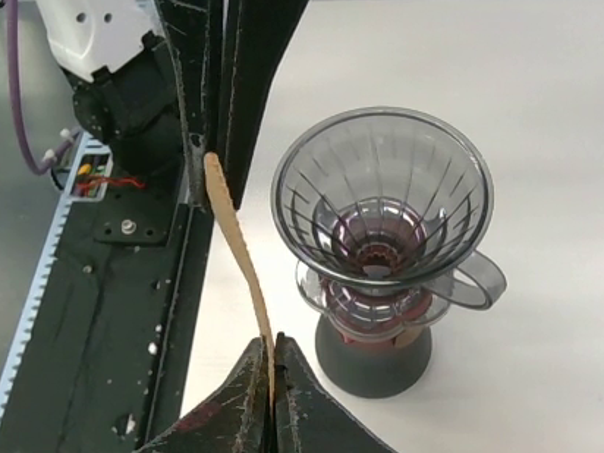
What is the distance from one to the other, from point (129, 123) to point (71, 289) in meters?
0.156

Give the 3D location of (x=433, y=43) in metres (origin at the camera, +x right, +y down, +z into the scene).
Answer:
(0.139, -0.194, 0.631)

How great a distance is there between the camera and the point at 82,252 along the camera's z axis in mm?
520

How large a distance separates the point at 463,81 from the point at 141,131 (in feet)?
1.061

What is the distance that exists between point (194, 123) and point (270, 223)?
0.403 metres

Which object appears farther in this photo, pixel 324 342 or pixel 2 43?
pixel 2 43

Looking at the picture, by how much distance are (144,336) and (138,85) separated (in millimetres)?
203

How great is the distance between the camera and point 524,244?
0.491 m

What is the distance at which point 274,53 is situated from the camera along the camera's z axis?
0.113 m

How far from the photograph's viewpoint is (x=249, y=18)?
0.351 ft

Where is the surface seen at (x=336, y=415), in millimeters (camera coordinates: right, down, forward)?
(6, 31, 92)

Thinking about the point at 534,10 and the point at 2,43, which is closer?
the point at 534,10

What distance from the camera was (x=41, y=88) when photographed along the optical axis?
2.136ft

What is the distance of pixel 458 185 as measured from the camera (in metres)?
0.294

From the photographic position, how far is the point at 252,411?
0.094 metres

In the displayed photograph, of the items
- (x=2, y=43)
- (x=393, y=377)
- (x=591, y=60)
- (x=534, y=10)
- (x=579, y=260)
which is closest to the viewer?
(x=393, y=377)

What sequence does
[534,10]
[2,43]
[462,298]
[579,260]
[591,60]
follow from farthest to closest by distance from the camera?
[2,43], [534,10], [591,60], [579,260], [462,298]

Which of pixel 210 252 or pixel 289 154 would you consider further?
pixel 210 252

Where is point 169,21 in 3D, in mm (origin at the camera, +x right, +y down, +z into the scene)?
(-24, -37, 108)

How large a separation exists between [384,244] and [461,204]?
5.8cm

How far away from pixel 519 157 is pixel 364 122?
285 mm

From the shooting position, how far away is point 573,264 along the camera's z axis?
0.477 meters

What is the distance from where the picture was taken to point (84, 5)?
1.302 feet
